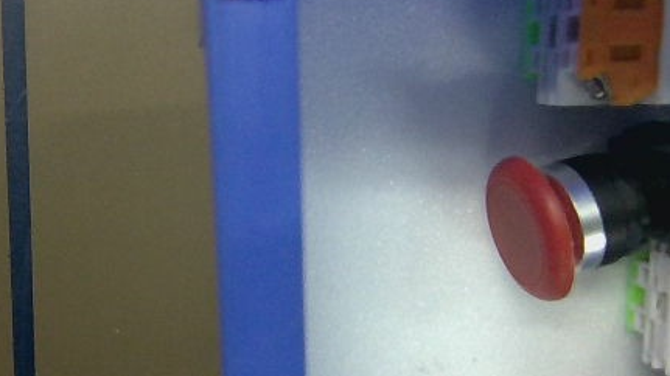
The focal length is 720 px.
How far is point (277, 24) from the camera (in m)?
0.090
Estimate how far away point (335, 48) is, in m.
0.258
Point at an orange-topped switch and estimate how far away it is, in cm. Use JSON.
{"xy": [621, 27], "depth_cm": 22.8}
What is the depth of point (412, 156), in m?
0.265
